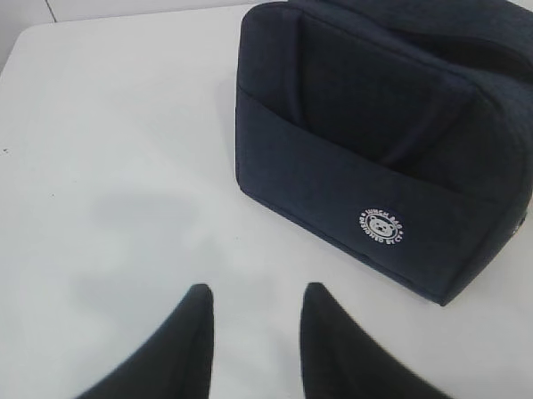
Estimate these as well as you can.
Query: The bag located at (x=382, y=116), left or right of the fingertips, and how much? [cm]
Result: right by 7.9
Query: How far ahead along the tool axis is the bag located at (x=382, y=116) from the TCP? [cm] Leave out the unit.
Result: 17.0
